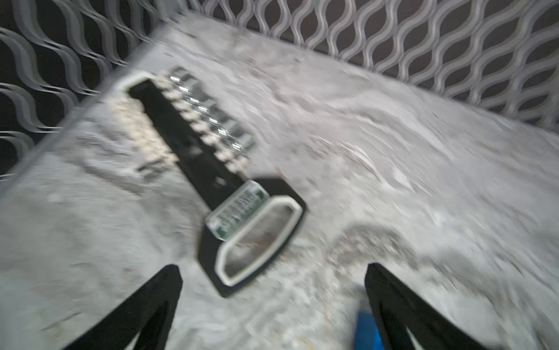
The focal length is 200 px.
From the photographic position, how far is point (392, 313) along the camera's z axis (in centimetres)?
8.0

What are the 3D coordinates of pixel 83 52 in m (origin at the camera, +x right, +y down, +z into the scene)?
(-0.299, -0.165, 0.304)

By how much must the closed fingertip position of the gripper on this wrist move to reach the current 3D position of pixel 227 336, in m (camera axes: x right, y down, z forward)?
(-0.045, 0.102, 0.092)

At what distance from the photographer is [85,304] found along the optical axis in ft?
0.601

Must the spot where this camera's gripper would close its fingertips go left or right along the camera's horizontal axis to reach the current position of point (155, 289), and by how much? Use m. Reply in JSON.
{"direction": "left", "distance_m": 0.048}

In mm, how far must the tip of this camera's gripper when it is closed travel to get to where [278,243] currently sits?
121

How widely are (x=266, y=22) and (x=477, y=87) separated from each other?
470 mm

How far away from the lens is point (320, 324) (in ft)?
0.662

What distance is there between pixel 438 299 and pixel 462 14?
1.401 ft

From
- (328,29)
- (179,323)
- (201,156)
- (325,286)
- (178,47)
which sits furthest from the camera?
(328,29)

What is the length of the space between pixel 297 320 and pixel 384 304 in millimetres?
152

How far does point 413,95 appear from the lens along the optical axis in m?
0.397

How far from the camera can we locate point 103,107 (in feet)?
0.915

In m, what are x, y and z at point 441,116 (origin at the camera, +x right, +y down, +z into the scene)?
(0.323, -0.089, 0.379)

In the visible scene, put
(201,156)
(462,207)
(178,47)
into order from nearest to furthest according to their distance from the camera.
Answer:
(201,156) < (462,207) < (178,47)

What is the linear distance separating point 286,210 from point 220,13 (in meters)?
0.441

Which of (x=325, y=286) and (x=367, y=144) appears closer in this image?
(x=325, y=286)

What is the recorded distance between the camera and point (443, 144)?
0.345 m

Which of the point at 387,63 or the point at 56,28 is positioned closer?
the point at 56,28

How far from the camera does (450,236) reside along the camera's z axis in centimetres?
26.7

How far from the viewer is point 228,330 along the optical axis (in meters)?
0.189

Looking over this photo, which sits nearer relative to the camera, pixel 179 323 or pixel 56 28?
pixel 179 323

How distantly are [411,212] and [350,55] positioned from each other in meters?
0.333

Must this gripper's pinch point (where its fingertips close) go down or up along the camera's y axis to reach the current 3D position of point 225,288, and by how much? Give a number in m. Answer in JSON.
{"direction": "down", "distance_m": 0.061}

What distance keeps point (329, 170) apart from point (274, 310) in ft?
0.583

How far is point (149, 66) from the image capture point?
1.076 ft

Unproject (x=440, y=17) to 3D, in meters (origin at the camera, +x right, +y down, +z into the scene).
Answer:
(0.295, -0.247, 0.347)
